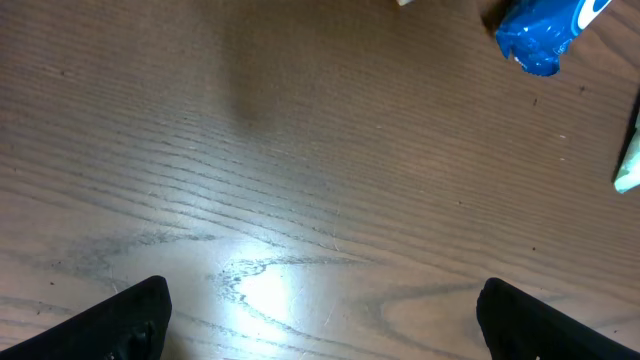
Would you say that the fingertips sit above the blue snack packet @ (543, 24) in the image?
no
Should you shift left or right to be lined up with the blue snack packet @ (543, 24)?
right
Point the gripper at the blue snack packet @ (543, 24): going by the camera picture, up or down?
up
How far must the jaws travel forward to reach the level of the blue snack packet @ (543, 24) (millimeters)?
128
